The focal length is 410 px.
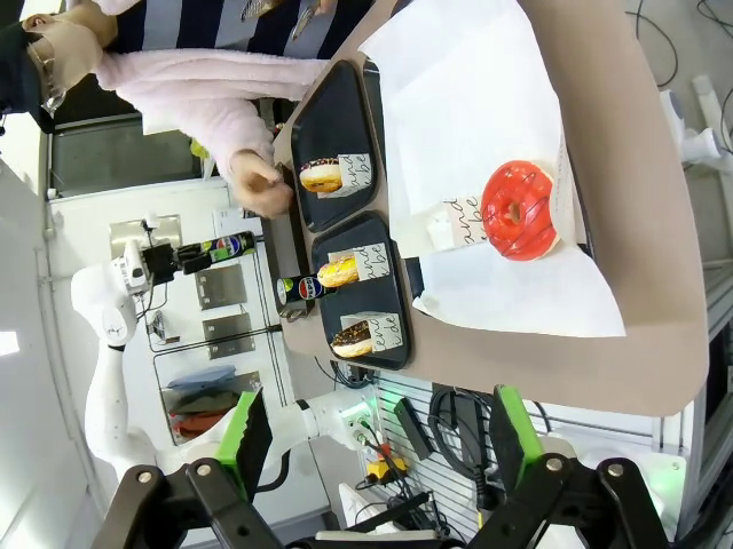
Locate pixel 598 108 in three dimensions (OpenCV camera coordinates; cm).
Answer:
(20.3, -15.4, 30.3)

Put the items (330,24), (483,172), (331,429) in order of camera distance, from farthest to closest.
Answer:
(331,429)
(330,24)
(483,172)

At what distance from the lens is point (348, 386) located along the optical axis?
3.866ft

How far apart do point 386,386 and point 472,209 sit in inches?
28.00

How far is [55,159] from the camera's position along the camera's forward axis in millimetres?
2867

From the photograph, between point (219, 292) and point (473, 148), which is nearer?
point (473, 148)

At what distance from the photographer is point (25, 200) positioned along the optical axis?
2.539m

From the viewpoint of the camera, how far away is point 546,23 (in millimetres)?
321

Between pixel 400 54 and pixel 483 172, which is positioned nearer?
pixel 483 172

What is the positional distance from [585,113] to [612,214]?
0.094 m

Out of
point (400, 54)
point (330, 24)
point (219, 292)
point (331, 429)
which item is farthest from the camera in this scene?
point (219, 292)

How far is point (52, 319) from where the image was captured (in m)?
2.800

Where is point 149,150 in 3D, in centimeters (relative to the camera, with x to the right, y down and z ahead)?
(-198.6, -120.8, 329.1)

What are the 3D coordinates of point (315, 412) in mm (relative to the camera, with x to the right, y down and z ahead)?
(-142, 357, 1097)

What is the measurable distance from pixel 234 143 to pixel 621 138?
0.743m

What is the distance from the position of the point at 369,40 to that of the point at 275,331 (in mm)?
3240

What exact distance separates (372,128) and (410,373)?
0.396 meters

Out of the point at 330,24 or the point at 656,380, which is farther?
the point at 330,24

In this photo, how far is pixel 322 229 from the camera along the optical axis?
2.811ft

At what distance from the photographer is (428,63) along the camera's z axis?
0.454 metres

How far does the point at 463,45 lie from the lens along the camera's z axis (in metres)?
0.399

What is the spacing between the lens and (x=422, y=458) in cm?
93.2

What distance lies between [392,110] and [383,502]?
0.956 m
